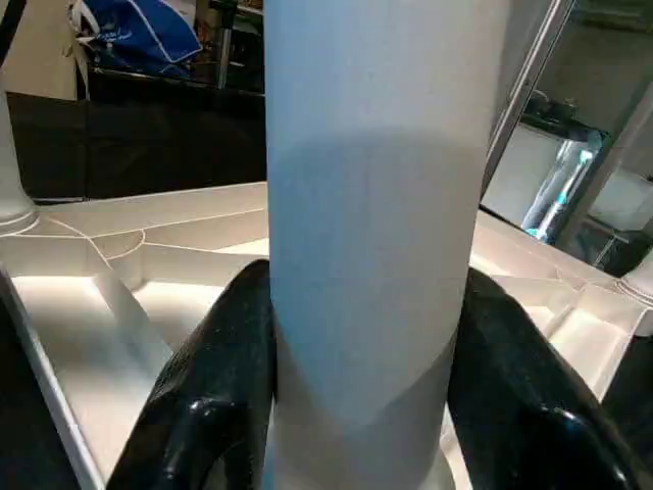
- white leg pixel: (372, 205)
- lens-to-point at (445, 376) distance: 8.5 cm.
